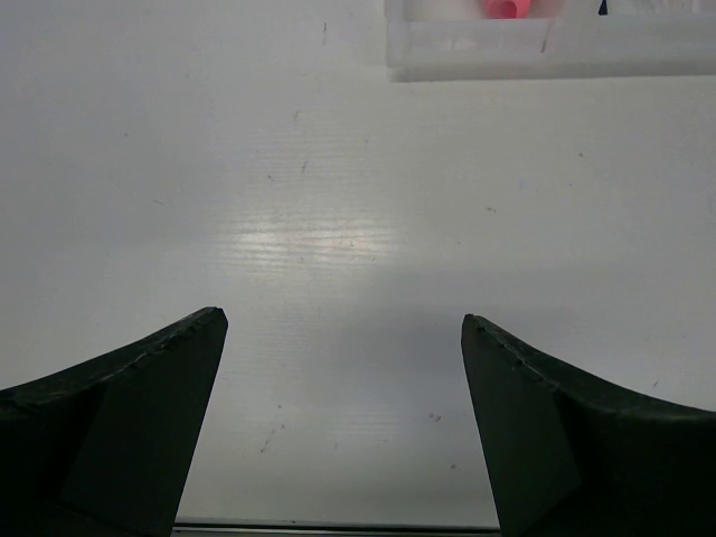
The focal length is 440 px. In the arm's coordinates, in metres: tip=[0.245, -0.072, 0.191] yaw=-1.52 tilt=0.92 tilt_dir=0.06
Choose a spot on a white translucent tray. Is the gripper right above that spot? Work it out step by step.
White translucent tray: pixel (644, 36)
Going straight down, the gripper lands at: (354, 303)
Gap right in the picture ≈ 0.189 m
Gap up in the picture ≈ 0.175 m
Picture right, in the arm's axes = (cos(yaw), sin(yaw)) = (cos(-1.52), sin(-1.52)) = (0.051, -0.999)
Picture up, in the arm's axes = (-sin(yaw), cos(yaw)) = (0.999, 0.051)
Move = gap right × picture right + gap up × picture up = 0.189 × (0.051, -0.999) + 0.175 × (0.999, 0.051) = (0.184, -0.180) m
New position = tip + move = (0.245, -0.072) + (0.184, -0.180) = (0.429, -0.252) m
Distance to move = √(0.184² + (-0.180)²) = 0.257 m
Lined up (within 0.02 m)? 0.257 ≥ 0.02, so no
